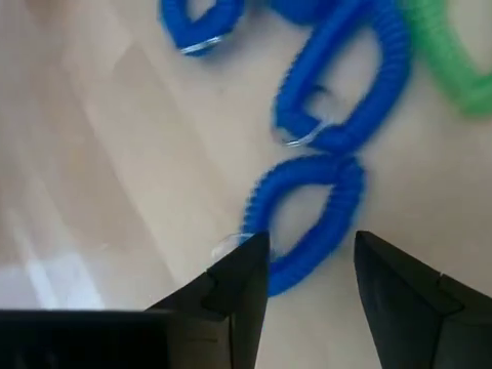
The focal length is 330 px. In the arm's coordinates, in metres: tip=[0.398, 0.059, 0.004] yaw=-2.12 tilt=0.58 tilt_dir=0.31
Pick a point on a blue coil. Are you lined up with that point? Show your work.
Blue coil: pixel (280, 269)
Where the gripper would land: (319, 244)
Offset right in the image: about -0.014 m
Offset up in the image: about -0.010 m
Image right, in the arm's axes = (cos(yaw), sin(yaw)) = (cos(-2.12), sin(-2.12)) = (-0.522, -0.853)
Image up, in the arm's axes = (-sin(yaw), cos(yaw)) = (0.853, -0.522)
Move = offset right * image right + offset up * image up = -0.014 * (-0.522, -0.853) + (-0.010) * (0.853, -0.522) = (-0.001, 0.017) m
Goal = tip + move = (0.398, 0.059) + (-0.001, 0.017) = (0.397, 0.076) m
Length of the move = sqrt((-0.001)^2 + 0.017^2) = 0.017 m
Lined up (within 0.02 m)? 0.017 < 0.02, so yes
